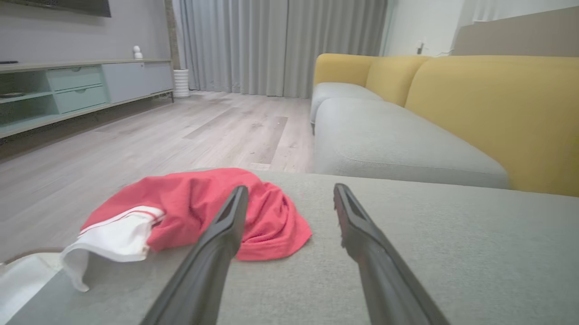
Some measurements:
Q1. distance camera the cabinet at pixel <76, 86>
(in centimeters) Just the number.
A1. 152.6

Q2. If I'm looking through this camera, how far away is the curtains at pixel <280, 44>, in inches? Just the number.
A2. 132.7

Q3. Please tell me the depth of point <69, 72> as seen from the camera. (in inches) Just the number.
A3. 57.7

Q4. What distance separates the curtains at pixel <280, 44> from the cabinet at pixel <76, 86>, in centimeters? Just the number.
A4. 268.0

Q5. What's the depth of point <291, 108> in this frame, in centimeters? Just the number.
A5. 288.8

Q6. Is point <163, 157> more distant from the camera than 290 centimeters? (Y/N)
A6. N

